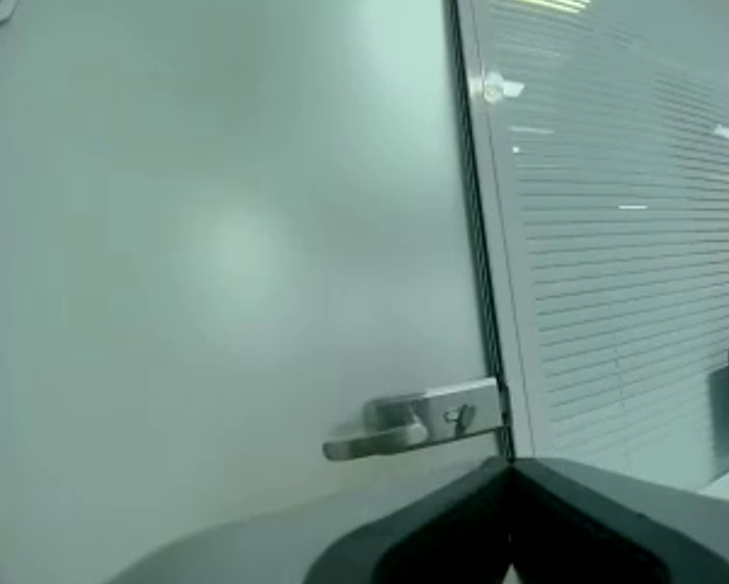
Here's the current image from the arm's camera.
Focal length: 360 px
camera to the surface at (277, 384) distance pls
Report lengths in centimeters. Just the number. 44.6
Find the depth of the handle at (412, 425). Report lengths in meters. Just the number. 0.424
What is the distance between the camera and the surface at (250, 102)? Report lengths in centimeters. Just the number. 47.6
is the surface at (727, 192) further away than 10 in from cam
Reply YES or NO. YES
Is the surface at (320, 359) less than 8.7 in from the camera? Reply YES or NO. NO
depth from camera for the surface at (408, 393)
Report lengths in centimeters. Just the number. 44.9
